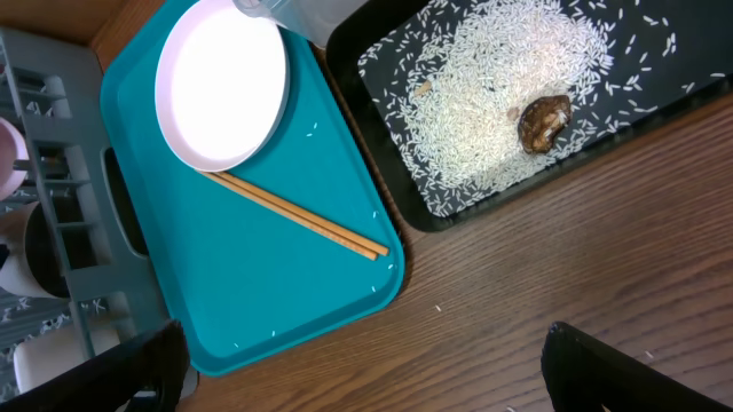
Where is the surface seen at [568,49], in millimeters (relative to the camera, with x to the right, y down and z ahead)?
(148, -111, 265)

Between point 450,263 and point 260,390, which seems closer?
point 450,263

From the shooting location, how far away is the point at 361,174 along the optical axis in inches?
13.05

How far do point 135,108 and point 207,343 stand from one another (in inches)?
12.35

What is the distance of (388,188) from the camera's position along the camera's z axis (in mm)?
317

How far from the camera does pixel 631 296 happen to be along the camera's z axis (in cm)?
25.5

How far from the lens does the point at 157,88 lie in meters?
0.428

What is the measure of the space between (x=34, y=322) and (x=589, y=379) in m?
0.605

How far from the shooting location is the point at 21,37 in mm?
449

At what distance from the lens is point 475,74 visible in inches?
11.56

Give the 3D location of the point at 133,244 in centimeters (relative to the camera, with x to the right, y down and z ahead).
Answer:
(-27.8, 4.8, 44.6)

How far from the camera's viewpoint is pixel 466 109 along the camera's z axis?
29.7 cm

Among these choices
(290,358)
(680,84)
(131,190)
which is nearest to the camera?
(680,84)

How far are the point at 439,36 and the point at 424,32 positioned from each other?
14 mm

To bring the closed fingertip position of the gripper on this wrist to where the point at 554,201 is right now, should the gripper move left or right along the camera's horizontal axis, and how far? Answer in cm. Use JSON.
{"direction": "right", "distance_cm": 14.2}

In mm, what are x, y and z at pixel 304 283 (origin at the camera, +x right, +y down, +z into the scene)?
(-59, 78, 371)

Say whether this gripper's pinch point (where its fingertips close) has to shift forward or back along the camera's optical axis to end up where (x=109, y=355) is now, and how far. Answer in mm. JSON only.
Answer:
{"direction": "back", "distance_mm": 23}

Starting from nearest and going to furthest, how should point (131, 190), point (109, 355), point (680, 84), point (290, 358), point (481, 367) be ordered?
point (109, 355) → point (680, 84) → point (481, 367) → point (290, 358) → point (131, 190)

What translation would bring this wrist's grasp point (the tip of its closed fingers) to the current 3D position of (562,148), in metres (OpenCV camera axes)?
(0.145, -0.076, 0.174)

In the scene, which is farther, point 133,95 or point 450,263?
point 133,95

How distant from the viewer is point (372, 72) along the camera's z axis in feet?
1.093

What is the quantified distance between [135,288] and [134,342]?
1.364 ft

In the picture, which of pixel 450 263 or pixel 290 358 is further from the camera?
pixel 290 358

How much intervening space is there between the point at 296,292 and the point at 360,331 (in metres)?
0.076

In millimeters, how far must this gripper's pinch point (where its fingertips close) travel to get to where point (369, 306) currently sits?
242

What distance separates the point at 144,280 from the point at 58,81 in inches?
10.79

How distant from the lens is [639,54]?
0.812 ft
